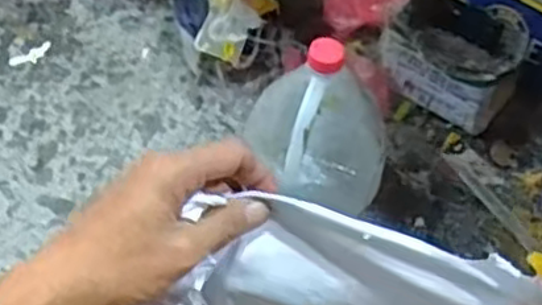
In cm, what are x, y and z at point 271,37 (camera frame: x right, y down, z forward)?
(0.0, -16.1, 113.8)

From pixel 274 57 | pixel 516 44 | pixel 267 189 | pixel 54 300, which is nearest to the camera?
pixel 54 300

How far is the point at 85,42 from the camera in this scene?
118.4 centimetres

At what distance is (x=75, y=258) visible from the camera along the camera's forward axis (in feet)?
1.265

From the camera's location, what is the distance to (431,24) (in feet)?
3.468

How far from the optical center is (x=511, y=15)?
1.052 m

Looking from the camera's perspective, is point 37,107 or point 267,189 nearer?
point 267,189

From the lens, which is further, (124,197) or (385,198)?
(385,198)

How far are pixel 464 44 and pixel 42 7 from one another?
61.7 cm

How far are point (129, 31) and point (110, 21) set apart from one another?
0.035 metres

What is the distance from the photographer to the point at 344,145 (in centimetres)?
91.7

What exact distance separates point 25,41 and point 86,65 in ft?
0.327

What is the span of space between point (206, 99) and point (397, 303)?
0.700 metres

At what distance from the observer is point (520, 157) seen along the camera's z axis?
41.81 inches

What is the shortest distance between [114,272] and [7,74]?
0.837 meters

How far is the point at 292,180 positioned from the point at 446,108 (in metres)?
0.267

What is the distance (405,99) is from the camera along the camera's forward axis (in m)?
1.078

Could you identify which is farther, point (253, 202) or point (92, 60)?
point (92, 60)

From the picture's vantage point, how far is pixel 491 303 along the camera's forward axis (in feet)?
1.353

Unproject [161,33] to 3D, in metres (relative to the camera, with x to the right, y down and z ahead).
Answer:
(-0.157, -0.172, 1.187)

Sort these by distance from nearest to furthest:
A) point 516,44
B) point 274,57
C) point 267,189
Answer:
point 267,189 < point 516,44 < point 274,57

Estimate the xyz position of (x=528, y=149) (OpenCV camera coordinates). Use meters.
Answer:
(0.348, -0.003, 1.068)

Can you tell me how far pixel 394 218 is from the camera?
1.000m
